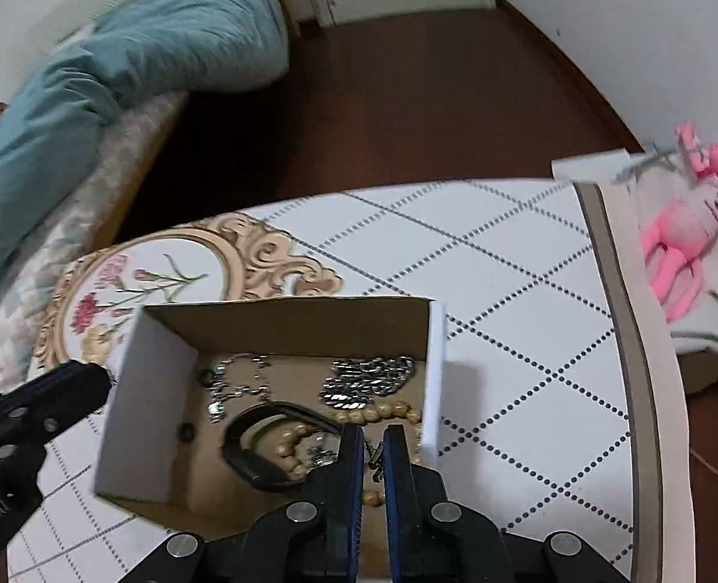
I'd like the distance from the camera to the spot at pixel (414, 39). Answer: About 142.0 cm from the camera.
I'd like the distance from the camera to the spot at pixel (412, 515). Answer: About 7.5 cm from the camera.
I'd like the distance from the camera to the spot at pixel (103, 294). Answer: About 33.4 cm from the camera.
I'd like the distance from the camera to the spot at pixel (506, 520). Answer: About 16.8 cm from the camera.
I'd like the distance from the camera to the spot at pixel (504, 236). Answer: About 26.1 cm from the camera.
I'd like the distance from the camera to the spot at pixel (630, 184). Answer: About 53.2 cm from the camera.
